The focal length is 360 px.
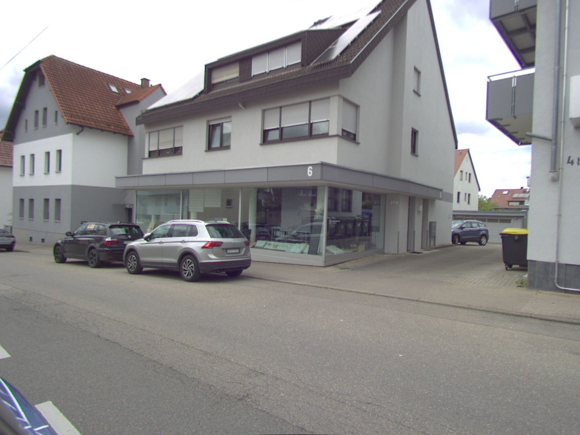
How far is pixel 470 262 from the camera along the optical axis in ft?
46.3

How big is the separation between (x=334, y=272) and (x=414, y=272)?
2596 mm

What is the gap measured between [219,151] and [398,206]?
8.30 metres

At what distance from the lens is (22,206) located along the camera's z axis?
28775 mm

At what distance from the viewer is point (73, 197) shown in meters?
23.8

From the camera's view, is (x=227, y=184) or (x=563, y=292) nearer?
(x=563, y=292)

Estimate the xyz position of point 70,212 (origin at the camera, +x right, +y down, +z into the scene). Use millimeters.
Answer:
(-14165, -279, 23784)

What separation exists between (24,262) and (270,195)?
13.4 meters

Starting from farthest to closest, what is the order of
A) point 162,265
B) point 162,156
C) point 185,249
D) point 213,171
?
point 162,156, point 213,171, point 162,265, point 185,249

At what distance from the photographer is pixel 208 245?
931 centimetres

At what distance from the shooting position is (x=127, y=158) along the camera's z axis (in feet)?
88.0

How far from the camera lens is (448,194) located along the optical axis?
2154 centimetres

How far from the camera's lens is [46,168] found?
26193mm

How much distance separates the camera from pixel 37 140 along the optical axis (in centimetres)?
2697

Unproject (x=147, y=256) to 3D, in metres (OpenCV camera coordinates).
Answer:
(-4.14, 1.12, 10.66)

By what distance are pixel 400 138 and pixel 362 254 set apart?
5.33 meters

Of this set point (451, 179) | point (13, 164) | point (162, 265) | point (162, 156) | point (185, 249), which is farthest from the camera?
point (13, 164)

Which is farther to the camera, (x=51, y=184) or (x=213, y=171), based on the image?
(x=51, y=184)

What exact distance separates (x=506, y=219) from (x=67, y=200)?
1264 inches

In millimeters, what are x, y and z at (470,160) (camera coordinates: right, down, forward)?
(23685, -7268, 46763)

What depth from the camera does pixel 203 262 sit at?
936cm

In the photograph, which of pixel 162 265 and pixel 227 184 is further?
pixel 227 184

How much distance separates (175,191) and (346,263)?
973 cm
